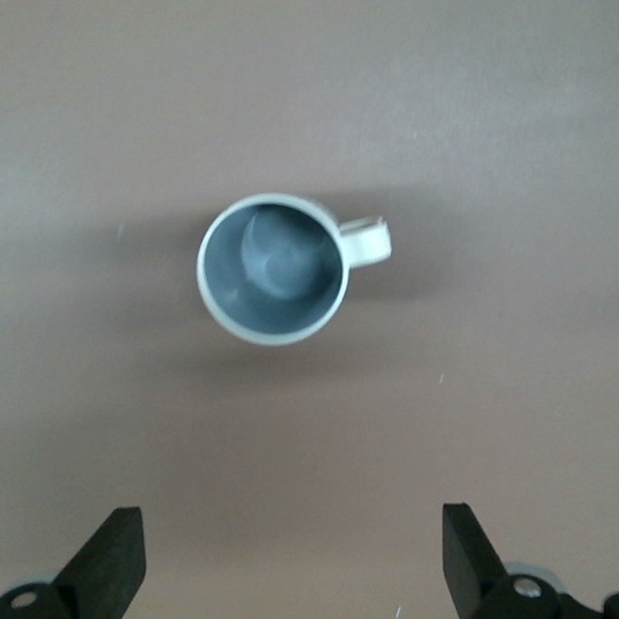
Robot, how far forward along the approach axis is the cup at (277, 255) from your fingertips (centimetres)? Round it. Still 22 cm.
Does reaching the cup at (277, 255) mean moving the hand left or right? Left, I think.
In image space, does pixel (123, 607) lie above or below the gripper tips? In the photo, pixel (123, 607) is below the gripper tips.
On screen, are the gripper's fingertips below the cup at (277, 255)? Yes.
